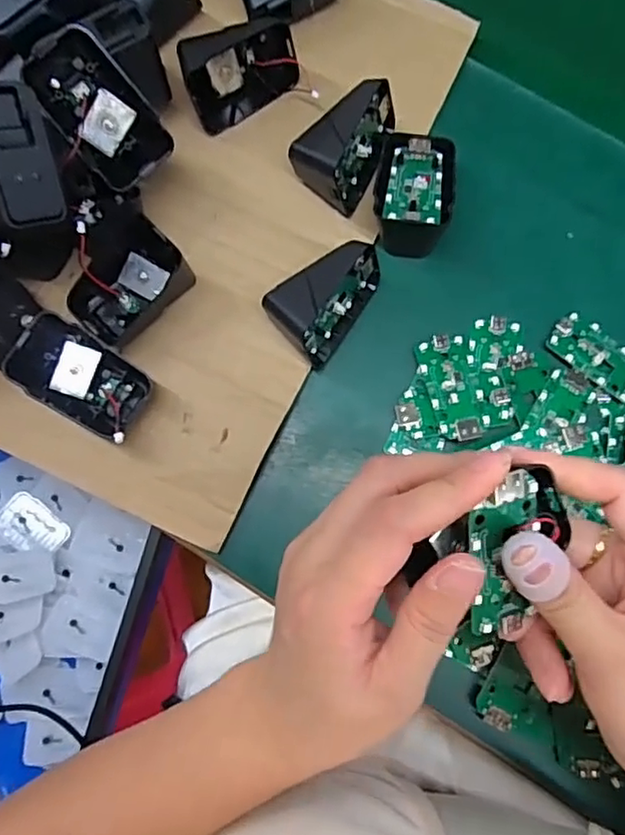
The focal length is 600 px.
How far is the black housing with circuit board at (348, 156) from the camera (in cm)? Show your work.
Edge pixels: (387, 80), (306, 186)
Real span ≈ 7.9 cm
Span in pixels = √((387 - 306)² + (186 - 80)²) = 133 px
Depth = focal length · real span / span in pixels = 600 · 7.9 / 133 = 35.6 cm
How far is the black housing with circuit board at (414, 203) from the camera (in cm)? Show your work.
Edge pixels: (420, 134), (407, 257)
Real span ≈ 7.3 cm
Span in pixels = √((420 - 407)² + (257 - 134)²) = 124 px
Depth = focal length · real span / span in pixels = 600 · 7.3 / 124 = 35.3 cm
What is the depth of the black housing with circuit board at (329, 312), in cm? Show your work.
Edge pixels: (281, 329), (376, 247)
Real span ≈ 7.1 cm
Span in pixels = √((376 - 281)² + (329 - 247)²) = 125 px
Depth = focal length · real span / span in pixels = 600 · 7.1 / 125 = 34.1 cm
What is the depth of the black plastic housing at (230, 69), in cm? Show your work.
Edge pixels: (186, 89), (297, 59)
Real span ≈ 6.9 cm
Span in pixels = √((297 - 186)² + (89 - 59)²) = 115 px
Depth = focal length · real span / span in pixels = 600 · 6.9 / 115 = 36.0 cm
